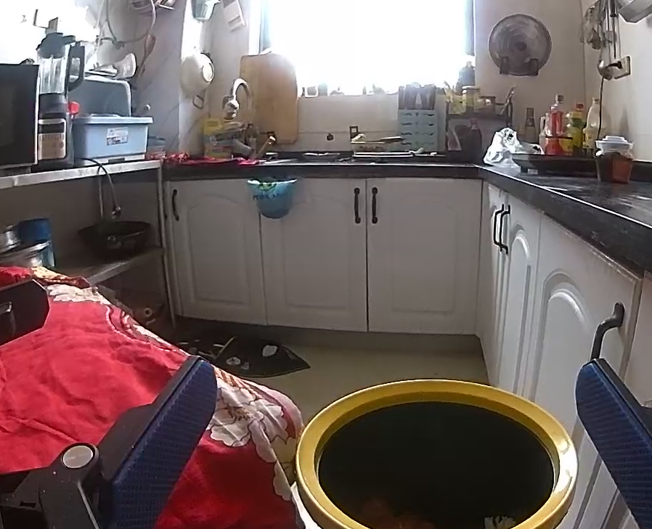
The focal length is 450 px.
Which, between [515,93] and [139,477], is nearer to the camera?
[139,477]

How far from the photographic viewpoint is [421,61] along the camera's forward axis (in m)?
2.00

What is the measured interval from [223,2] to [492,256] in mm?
1898

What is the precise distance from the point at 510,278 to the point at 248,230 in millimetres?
1035

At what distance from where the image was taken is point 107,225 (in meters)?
1.68

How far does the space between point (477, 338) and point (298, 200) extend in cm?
85.8

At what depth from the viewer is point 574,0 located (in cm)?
164.3

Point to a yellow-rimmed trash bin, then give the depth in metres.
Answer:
(437, 496), 0.505 metres

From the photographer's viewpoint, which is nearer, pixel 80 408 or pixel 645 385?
pixel 645 385

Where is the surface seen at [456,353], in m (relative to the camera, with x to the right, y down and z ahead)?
(0.497, 0.349, 1.653)

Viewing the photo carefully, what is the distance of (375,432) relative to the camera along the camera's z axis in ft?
1.63

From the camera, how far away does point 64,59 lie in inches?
45.61

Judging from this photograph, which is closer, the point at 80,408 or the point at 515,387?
the point at 80,408

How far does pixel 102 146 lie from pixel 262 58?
1.01 metres

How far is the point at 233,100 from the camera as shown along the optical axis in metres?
1.81

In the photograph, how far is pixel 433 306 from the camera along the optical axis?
64.34 inches

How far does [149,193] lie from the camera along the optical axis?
1771 millimetres

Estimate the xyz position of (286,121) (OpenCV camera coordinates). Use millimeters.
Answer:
(-209, -700, 2121)
